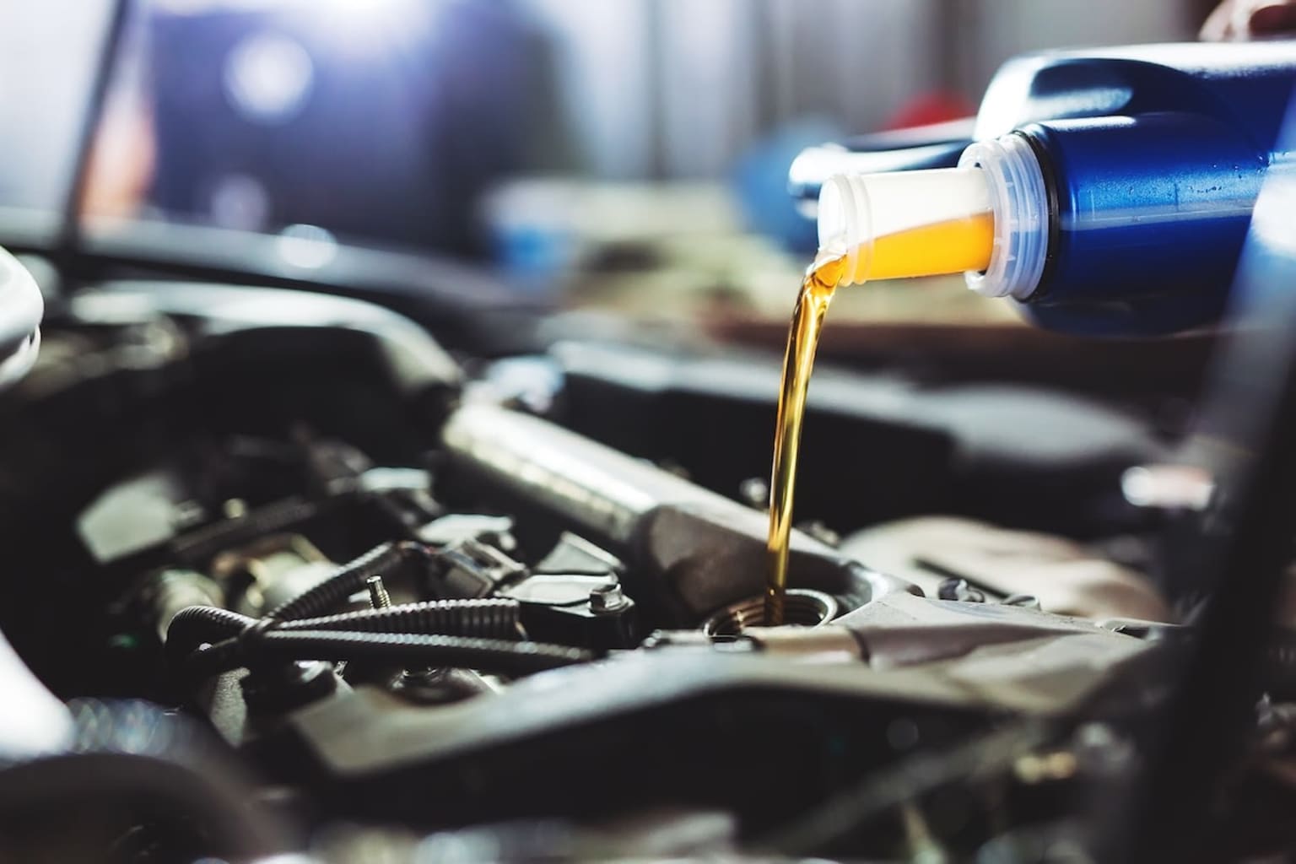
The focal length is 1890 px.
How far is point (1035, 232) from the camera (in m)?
0.671
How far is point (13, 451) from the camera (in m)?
0.951
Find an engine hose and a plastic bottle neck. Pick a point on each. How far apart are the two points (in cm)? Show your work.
Engine hose: pixel (382, 651), depth ~ 62.7 cm
Plastic bottle neck: pixel (1012, 217), depth ~ 66.9 cm
Difference in the image plane ~ 26.3 cm
Depth difference = 66.9 - 62.7 = 4.2 cm
Total distance = sqrt(difference in the image plane**2 + depth difference**2) = sqrt(26.3**2 + 4.2**2) = 26.6 cm
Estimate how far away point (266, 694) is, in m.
0.637
